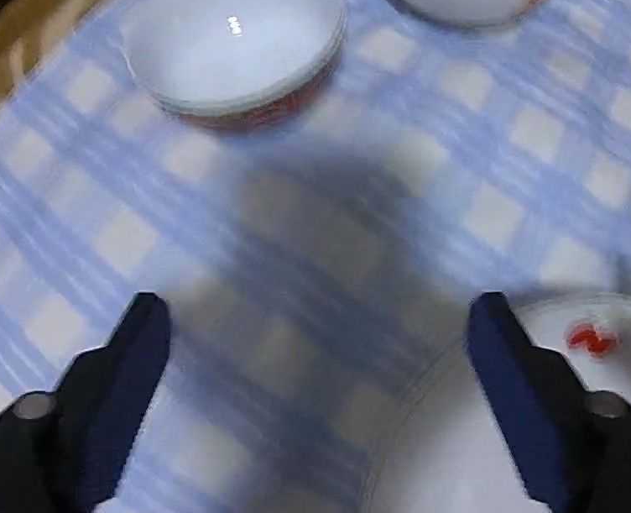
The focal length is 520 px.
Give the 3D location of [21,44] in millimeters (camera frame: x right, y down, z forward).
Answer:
(-216, -145, 309)

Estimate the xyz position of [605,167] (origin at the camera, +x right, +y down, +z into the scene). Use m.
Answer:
(0.163, -0.044, 0.256)

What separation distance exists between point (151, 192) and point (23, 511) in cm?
21.8

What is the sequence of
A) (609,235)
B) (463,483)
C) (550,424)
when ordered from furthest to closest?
(609,235)
(463,483)
(550,424)

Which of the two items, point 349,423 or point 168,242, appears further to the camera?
point 168,242

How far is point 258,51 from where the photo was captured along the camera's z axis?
0.279 metres

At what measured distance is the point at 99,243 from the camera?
0.818ft

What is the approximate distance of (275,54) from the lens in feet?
0.913

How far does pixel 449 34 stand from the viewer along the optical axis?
0.283m

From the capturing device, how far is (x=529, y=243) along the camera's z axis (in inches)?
9.80

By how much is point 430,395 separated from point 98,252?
0.172 m

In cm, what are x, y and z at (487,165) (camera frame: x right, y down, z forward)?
(9.0, -4.5, 25.7)

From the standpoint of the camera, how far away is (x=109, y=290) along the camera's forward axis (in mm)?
242

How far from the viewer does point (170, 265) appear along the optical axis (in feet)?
0.808

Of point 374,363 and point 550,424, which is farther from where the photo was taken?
point 374,363

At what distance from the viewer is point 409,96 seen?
0.263m

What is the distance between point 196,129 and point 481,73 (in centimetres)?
16.2

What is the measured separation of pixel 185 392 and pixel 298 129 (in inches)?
5.62

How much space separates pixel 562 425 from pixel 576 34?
30.3cm

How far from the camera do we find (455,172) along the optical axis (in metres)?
0.254

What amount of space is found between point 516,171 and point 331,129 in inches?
3.96

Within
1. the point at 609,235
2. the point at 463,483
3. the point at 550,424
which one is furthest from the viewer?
the point at 609,235

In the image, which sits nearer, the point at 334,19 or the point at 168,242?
the point at 334,19
